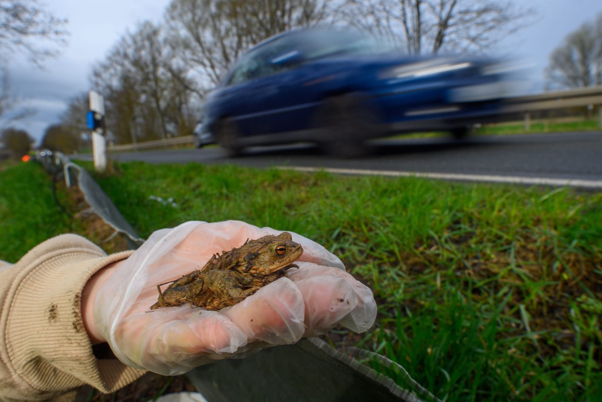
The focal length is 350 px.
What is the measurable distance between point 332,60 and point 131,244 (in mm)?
3872

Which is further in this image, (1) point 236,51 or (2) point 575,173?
(1) point 236,51

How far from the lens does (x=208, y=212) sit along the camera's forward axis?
2855mm

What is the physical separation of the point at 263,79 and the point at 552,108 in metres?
6.67

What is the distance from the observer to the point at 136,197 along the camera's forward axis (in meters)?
3.63

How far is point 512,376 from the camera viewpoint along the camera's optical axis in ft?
4.79

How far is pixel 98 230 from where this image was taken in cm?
322

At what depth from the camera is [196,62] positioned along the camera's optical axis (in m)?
23.7

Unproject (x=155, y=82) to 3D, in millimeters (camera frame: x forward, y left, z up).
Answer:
(28000, 11758, 9581)

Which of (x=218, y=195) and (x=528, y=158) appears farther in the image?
(x=528, y=158)

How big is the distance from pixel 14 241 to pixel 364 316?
4.00 metres

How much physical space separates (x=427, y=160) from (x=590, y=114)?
16072mm

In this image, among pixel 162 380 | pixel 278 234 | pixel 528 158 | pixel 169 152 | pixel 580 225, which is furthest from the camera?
pixel 169 152

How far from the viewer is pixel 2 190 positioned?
26.0ft

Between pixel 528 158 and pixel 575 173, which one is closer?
pixel 575 173

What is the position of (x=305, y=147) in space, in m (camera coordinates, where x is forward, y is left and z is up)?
(7.21, -0.10, 1.10)

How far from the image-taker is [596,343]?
1.63 metres

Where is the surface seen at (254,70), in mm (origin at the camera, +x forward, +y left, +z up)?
(6262, 841, 2358)

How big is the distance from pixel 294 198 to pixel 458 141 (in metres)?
4.29

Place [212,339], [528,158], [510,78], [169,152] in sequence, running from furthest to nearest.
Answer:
[169,152], [510,78], [528,158], [212,339]

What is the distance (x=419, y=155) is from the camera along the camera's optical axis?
16.2ft

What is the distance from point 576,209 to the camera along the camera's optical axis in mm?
2145

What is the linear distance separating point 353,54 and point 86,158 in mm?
16172
